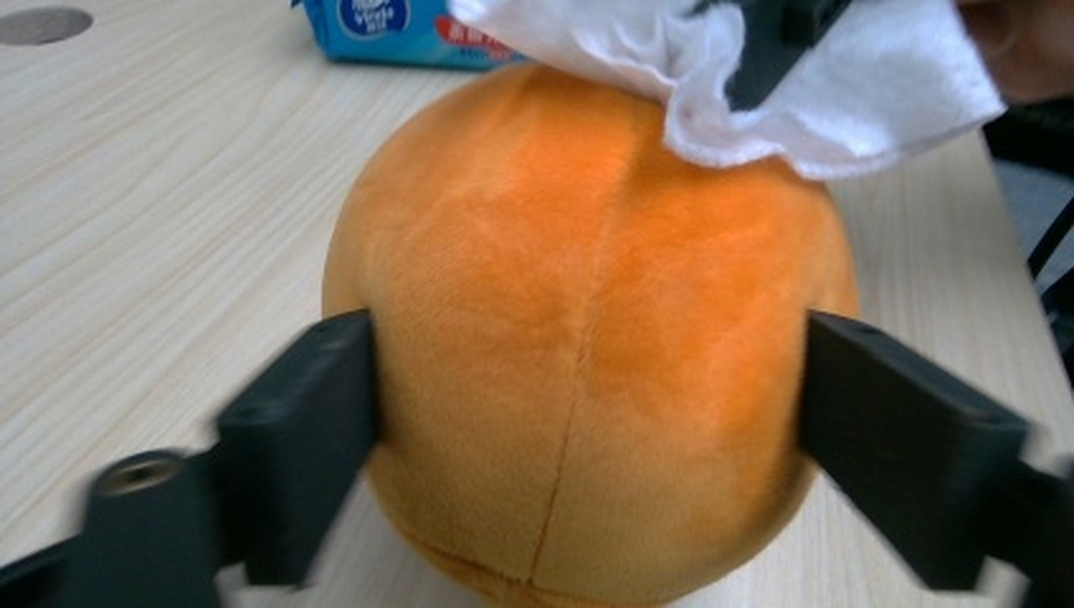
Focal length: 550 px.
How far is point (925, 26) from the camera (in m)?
0.092
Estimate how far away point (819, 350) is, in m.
0.081
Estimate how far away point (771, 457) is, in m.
0.079
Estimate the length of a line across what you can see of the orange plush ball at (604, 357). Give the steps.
True span: about 8.0 cm
Endpoints: (324, 284), (794, 408)
Span in pixels = sqrt((794 - 324)^2 + (408 - 284)^2) = 486 px
